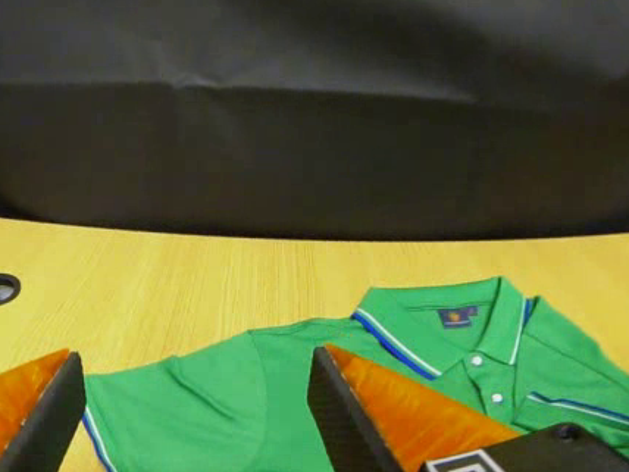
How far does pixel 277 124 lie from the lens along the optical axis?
43.3cm

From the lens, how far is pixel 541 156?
1.539 ft

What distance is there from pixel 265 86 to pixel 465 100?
201 millimetres

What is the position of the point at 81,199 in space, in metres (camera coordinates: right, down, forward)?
(-0.248, -0.040, 0.458)

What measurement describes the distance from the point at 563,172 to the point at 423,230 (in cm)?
18.2

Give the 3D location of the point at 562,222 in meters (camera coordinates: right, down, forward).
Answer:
(0.309, -0.006, 0.525)

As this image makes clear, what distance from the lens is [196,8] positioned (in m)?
0.36

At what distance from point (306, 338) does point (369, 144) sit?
22.7cm

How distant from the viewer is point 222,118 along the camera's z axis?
423 mm

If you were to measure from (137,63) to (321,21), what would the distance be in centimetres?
17.7

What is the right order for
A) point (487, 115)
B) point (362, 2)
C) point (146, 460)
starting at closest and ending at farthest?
point (146, 460), point (362, 2), point (487, 115)

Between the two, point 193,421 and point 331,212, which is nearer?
point 193,421

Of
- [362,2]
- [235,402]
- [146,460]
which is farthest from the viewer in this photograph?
[362,2]

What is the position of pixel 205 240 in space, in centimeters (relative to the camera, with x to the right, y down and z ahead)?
(-11.0, 0.6, 46.7)

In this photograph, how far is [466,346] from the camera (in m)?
0.37

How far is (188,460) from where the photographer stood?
23.3cm

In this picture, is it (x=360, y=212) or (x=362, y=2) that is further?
(x=360, y=212)

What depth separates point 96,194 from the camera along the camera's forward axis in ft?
1.50

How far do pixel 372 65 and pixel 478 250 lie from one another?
0.835ft

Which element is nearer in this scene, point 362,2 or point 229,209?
point 362,2

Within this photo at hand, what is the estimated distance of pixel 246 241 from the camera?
47.6 centimetres

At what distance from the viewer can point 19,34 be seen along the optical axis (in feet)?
1.12

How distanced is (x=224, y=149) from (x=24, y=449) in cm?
39.2
